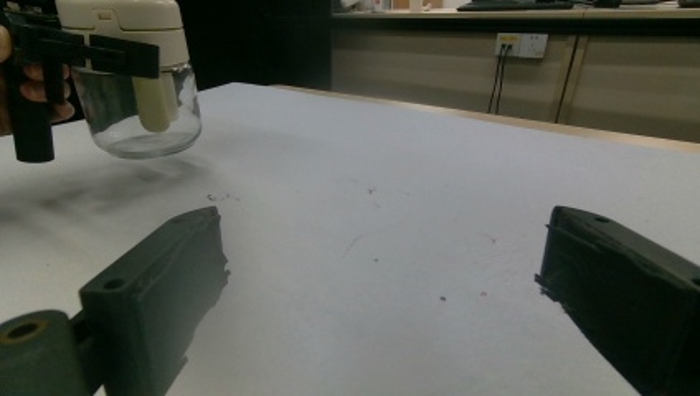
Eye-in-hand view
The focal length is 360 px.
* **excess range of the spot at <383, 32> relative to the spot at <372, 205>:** 130.9 cm.
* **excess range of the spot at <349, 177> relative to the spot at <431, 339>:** 15.1 cm.
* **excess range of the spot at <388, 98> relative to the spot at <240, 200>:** 142.0 cm.
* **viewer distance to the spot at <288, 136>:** 41.4 cm.
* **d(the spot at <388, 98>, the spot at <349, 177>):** 147.6 cm.
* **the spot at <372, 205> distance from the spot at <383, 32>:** 150.9 cm.
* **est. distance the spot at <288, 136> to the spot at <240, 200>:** 14.6 cm.
